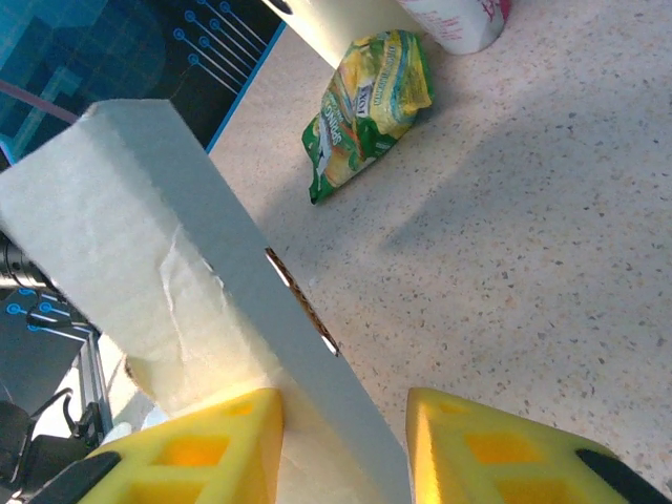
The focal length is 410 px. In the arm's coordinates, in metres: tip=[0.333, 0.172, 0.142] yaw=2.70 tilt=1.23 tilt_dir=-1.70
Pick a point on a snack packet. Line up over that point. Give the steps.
Snack packet: pixel (379, 88)
Spot straight below the gripper: (343, 408)
Gap right in the image ≈ -0.028 m (measured parallel to the ground, though from here the point appears right of the landing spot)
Gap up in the image ≈ 0.262 m
Image right, in the arm's axes = (cos(yaw), sin(yaw)) = (cos(2.70), sin(2.70)) = (-0.904, 0.427)
Image up, in the arm's axes = (-sin(yaw), cos(yaw)) = (-0.427, -0.904)
Move = gap right × image right + gap up × image up = -0.028 × (-0.904, 0.427) + 0.262 × (-0.427, -0.904) = (-0.087, -0.249) m
New position = tip + move = (0.333, 0.172) + (-0.087, -0.249) = (0.246, -0.077) m
Distance to move = √((-0.087)² + (-0.249)²) = 0.264 m
Lined up before moving (within 0.02 m)? 0.264 ≥ 0.02, so no
